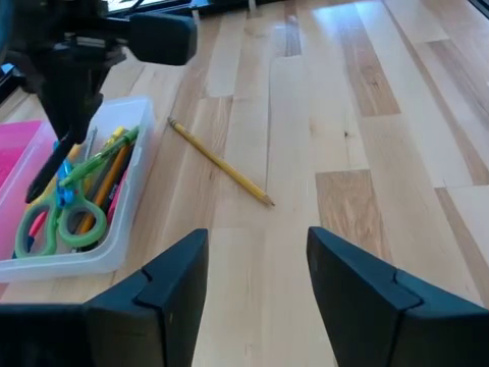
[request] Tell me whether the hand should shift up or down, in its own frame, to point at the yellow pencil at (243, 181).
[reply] down
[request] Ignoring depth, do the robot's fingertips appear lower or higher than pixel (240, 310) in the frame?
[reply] higher
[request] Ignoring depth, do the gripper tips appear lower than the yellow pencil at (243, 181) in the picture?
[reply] yes
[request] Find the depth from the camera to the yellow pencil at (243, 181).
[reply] 30.6 cm
